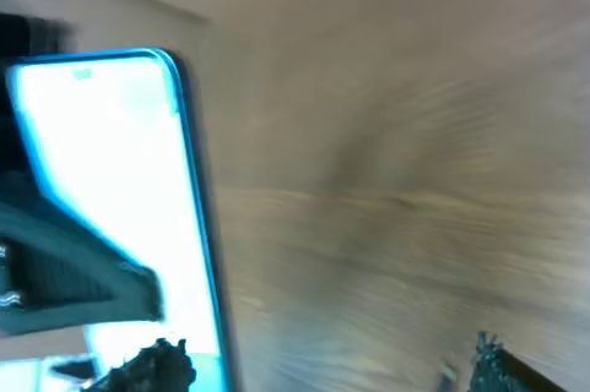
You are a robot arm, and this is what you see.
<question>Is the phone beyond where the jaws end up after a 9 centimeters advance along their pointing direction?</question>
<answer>No</answer>
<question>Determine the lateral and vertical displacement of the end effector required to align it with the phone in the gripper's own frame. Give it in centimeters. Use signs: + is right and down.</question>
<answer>[-7.5, -5.2]</answer>
